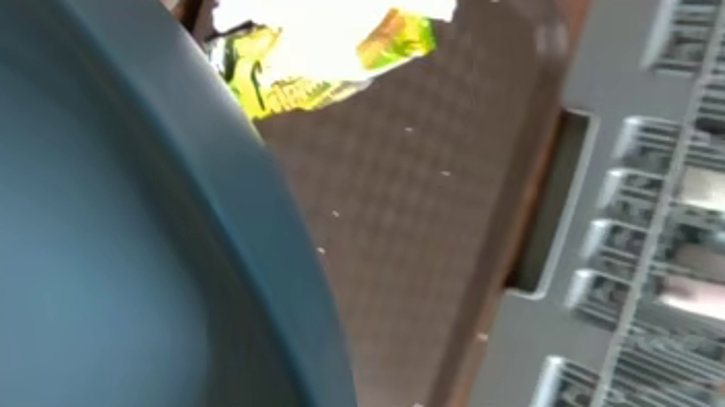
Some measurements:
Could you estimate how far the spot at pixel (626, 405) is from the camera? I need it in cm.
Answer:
69.6
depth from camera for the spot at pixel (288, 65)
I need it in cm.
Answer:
31.4
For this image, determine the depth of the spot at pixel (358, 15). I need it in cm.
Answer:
34.1
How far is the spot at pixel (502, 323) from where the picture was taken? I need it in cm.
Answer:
54.5
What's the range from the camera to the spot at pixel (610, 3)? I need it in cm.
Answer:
52.0
